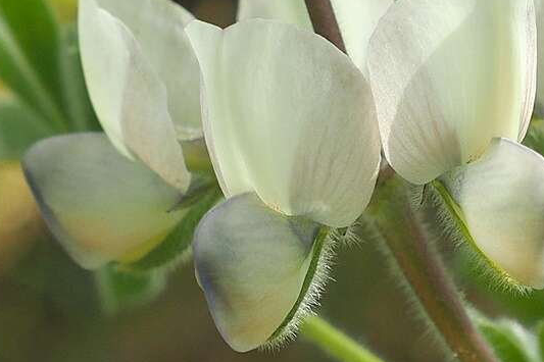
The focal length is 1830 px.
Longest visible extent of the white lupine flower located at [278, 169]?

approx. 1.5 cm

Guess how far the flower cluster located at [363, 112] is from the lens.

approx. 8.6 cm

